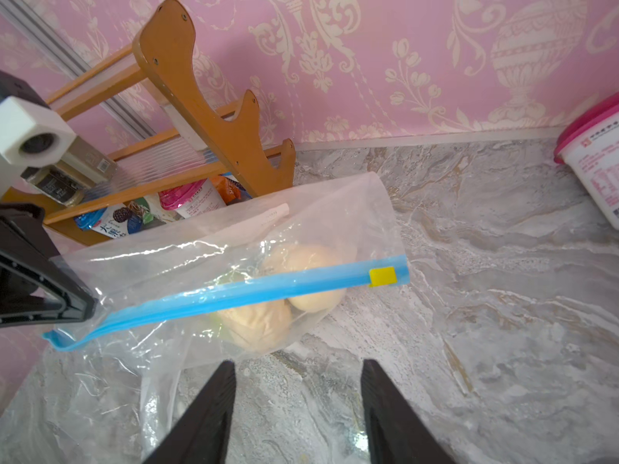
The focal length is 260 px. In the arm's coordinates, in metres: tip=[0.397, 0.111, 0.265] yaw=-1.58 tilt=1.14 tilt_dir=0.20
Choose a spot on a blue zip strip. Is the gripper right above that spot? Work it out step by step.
Blue zip strip: pixel (206, 300)
Spot straight below the gripper: (392, 412)
Error right in the picture: about -0.071 m
Error up in the picture: about 0.045 m
Picture right, in the arm's axes = (cos(yaw), sin(yaw)) = (cos(-1.58), sin(-1.58)) = (-0.009, -1.000)
Picture up, in the arm's axes = (-sin(yaw), cos(yaw)) = (1.000, -0.009)
Move = error right * picture right + error up * picture up = -0.071 * (-0.009, -1.000) + 0.045 * (1.000, -0.009) = (0.046, 0.071) m
Target = tip + move = (0.397, 0.111) + (0.046, 0.071) = (0.443, 0.182) m
Distance to move = sqrt(0.046^2 + 0.071^2) = 0.085 m
Lined up (within 0.02 m)? 0.085 >= 0.02, so no
